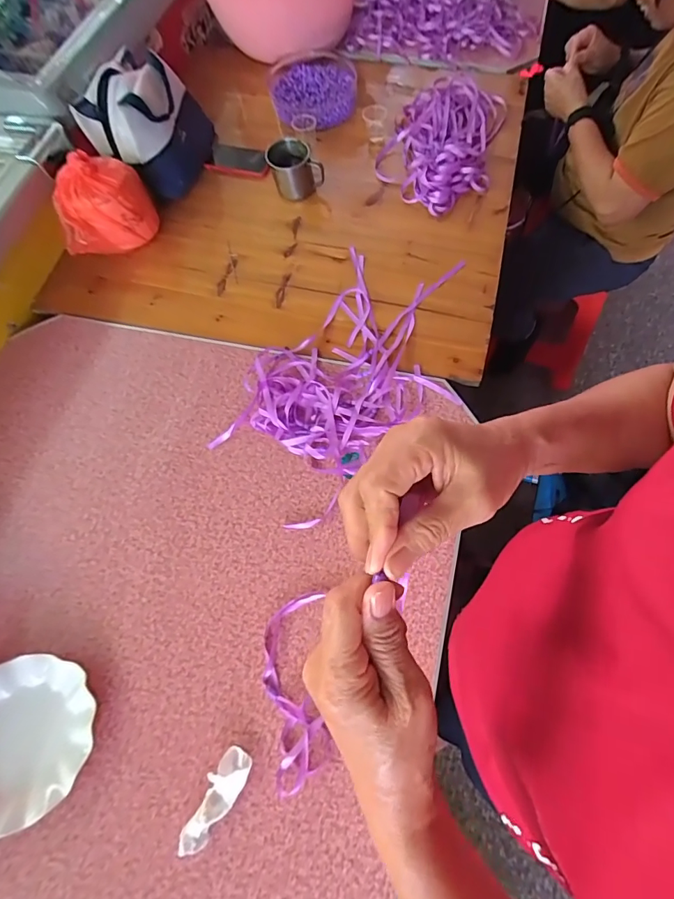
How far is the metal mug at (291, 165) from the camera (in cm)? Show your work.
Edges: (273, 142), (312, 195)
Actual span ≈ 13.6 cm
Apparent span = √((312 − 273)² + (195 − 142)²) = 66 px
Focal length ≈ 440 px
Distance from the camera = focal length × actual span ÷ apparent span = 440 × 13.6 ÷ 66 = 90.7 cm
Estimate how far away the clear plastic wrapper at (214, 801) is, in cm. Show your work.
Edges: (243, 749), (180, 858)
Actual span ≈ 15.1 cm
Apparent span = √((243 − 180)² + (858 − 749)²) = 126 px
Distance from the camera = focal length × actual span ÷ apparent span = 440 × 15.1 ÷ 126 = 52.7 cm
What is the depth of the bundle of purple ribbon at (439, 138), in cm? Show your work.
Edges: (474, 82), (408, 203)
Actual span ≈ 29.5 cm
Apparent span = √((474 − 408)² + (203 − 82)²) = 138 px
Distance from the camera = focal length × actual span ÷ apparent span = 440 × 29.5 ÷ 138 = 94.1 cm
